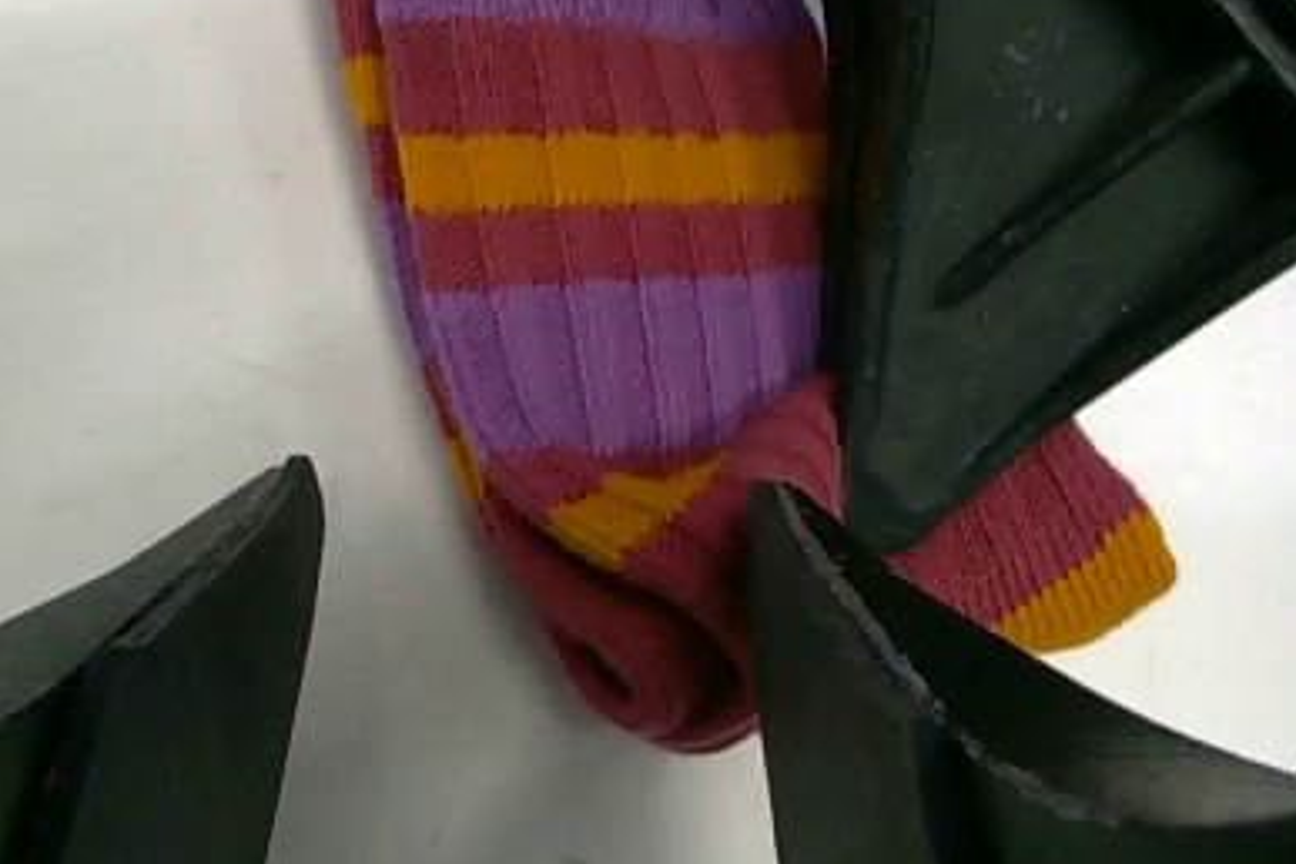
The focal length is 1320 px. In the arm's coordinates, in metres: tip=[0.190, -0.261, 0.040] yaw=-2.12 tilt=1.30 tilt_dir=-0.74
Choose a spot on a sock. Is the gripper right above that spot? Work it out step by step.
Sock: at (574, 28)
Going straight down, the gripper lands at: (407, 548)
Error right in the image ≈ 0.008 m
Error up in the image ≈ 0.069 m
Image right, in the arm's axes = (cos(yaw), sin(yaw)) = (cos(-2.12), sin(-2.12)) = (-0.522, -0.853)
Image up, in the arm's axes = (-sin(yaw), cos(yaw)) = (0.853, -0.522)
Move = error right * image right + error up * image up = 0.008 * (-0.522, -0.853) + 0.069 * (0.853, -0.522) = (0.055, -0.043) m
New position = tip + move = (0.190, -0.261) + (0.055, -0.043) = (0.245, -0.304) m
Length of the move = sqrt(0.055^2 + (-0.043)^2) = 0.070 m
Lined up (within 0.02 m)? 0.070 >= 0.02, so no
